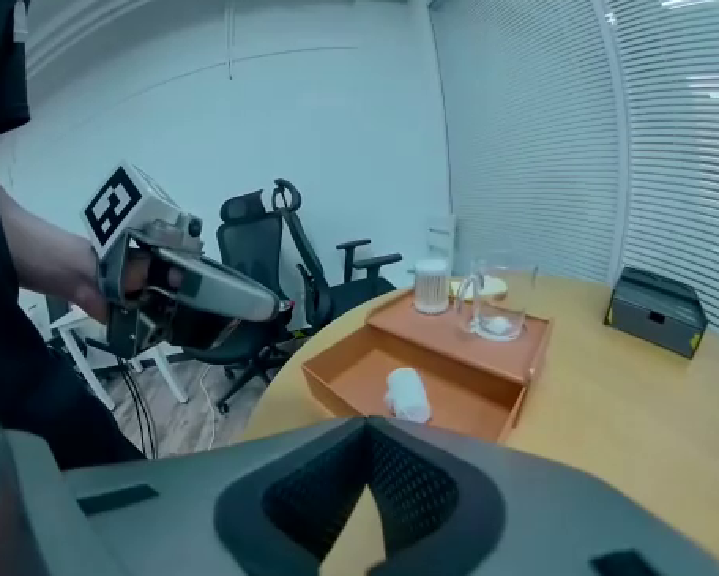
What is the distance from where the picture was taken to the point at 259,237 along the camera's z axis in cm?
135.5

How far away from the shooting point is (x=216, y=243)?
1564mm

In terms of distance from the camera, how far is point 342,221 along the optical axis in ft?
5.302

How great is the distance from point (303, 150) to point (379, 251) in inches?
34.00

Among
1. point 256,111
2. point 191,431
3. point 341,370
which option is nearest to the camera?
point 341,370

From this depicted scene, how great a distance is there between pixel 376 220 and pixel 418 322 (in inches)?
54.97

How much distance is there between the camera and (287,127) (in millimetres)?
1400

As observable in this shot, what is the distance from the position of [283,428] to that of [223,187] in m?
1.703

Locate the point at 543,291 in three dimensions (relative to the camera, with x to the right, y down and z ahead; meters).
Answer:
(0.484, 0.003, 0.530)

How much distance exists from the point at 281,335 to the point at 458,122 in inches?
63.52

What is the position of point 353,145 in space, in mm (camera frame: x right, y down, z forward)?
(-43, -944, 1468)

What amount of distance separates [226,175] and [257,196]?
15.31 inches

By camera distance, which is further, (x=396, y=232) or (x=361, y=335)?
(x=396, y=232)

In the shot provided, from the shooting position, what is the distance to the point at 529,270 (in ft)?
0.742

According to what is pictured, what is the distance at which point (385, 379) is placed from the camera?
12.62 inches

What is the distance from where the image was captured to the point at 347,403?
9.07 inches

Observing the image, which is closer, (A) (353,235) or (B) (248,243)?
(B) (248,243)

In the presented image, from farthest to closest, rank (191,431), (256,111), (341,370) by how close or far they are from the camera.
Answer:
(256,111)
(191,431)
(341,370)

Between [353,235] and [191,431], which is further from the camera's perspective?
[353,235]

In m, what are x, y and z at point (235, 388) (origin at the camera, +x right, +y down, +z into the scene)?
(-0.735, 0.584, 1.252)

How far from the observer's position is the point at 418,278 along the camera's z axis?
0.357m

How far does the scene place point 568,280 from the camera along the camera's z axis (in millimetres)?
575

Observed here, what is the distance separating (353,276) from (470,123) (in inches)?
48.86
